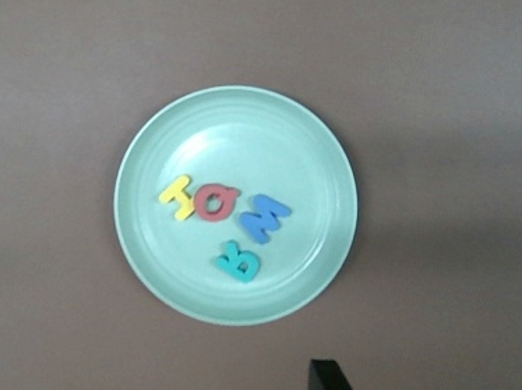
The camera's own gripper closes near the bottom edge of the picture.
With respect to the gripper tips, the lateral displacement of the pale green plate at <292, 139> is 10 cm to the right.
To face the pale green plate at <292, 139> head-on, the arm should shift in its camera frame up.
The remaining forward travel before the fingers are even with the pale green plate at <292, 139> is 29 cm.
